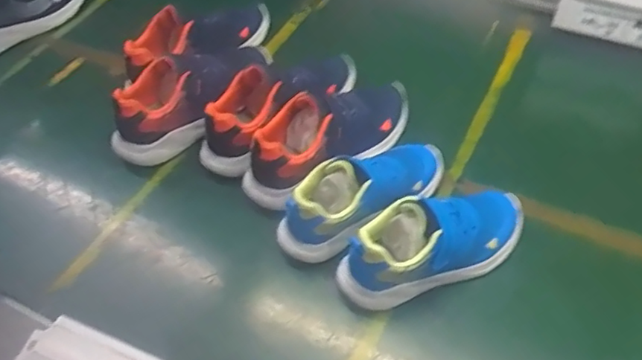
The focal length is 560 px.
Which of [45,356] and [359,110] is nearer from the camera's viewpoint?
[45,356]

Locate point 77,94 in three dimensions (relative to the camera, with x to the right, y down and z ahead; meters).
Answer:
(-0.365, -0.128, 0.835)

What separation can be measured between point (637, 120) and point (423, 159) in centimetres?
46.4

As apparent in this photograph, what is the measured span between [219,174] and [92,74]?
0.293 meters

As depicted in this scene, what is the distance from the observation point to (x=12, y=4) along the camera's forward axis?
2.896 feet

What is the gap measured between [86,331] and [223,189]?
0.836 feet

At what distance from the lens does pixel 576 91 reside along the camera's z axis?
0.933 m

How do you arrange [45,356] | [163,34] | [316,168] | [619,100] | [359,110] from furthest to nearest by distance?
[619,100]
[163,34]
[359,110]
[316,168]
[45,356]

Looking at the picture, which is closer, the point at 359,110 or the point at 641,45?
the point at 359,110

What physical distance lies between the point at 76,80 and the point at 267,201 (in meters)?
0.398

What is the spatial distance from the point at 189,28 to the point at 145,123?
164 mm

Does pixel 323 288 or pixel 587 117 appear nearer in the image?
pixel 323 288

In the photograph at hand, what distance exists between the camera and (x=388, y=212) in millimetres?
598

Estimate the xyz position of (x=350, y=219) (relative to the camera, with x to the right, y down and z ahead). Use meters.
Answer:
(0.033, 0.044, 0.621)

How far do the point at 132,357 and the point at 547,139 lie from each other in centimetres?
76.1

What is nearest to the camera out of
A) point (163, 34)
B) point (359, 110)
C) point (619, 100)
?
point (359, 110)

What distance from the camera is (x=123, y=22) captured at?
1.020m

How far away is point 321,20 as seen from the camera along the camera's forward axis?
0.943m

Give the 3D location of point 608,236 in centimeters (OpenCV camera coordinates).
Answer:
(33.7, 6.6, 65.1)

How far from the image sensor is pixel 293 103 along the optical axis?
676 mm

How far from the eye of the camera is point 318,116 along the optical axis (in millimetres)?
679

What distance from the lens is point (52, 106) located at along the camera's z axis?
2.731 feet

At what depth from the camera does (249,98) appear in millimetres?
750
